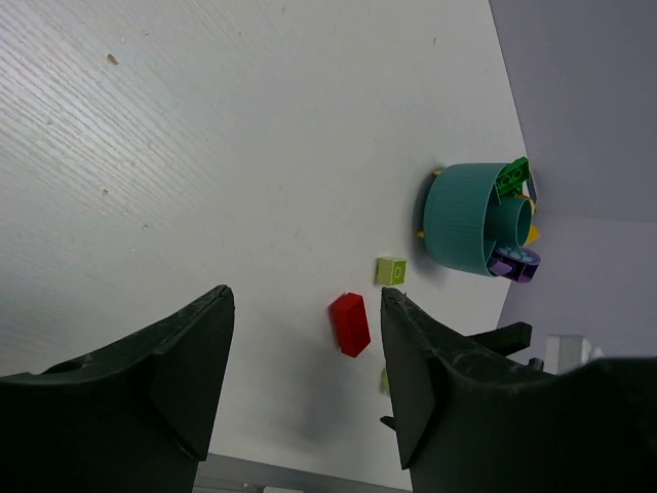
distance from camera to the red lego at (347, 308)	17 inches
L/R of the red lego at (347, 308) w.r.t. gripper	Right
